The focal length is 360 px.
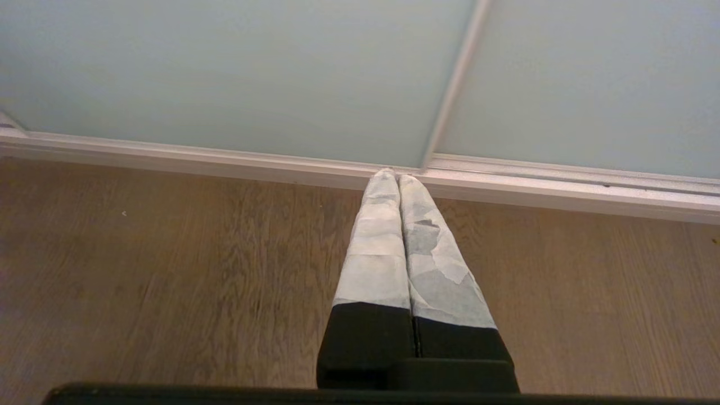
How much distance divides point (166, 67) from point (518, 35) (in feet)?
1.586

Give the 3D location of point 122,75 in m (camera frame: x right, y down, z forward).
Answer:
(-0.365, -0.197, 0.552)

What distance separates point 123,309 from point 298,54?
1.808 feet

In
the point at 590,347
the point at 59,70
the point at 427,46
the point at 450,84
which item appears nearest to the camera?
the point at 427,46

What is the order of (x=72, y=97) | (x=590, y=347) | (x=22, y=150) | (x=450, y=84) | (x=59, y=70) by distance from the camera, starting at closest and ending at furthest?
(x=450, y=84) → (x=59, y=70) → (x=72, y=97) → (x=590, y=347) → (x=22, y=150)

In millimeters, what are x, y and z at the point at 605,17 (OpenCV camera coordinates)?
(281, -214, 411)

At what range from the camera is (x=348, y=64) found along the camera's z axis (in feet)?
1.608

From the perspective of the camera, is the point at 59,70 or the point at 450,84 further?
the point at 59,70

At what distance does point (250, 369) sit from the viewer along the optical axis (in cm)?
62.3

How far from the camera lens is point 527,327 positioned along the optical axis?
0.679 metres

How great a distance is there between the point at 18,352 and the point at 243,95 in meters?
0.586

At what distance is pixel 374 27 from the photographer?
438mm

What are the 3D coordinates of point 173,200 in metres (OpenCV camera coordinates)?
(-0.389, -0.007, 0.750)

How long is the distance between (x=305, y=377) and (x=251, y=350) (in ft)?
0.346

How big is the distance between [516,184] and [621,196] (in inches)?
8.74

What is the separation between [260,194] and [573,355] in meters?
0.683

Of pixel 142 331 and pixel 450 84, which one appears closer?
pixel 450 84

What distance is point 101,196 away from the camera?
29.39 inches

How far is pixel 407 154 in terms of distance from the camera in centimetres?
66.8

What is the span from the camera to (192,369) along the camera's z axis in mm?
618

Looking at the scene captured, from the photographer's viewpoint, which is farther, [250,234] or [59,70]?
[250,234]

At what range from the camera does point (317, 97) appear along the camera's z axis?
1.825ft

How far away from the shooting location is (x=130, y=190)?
75.6cm
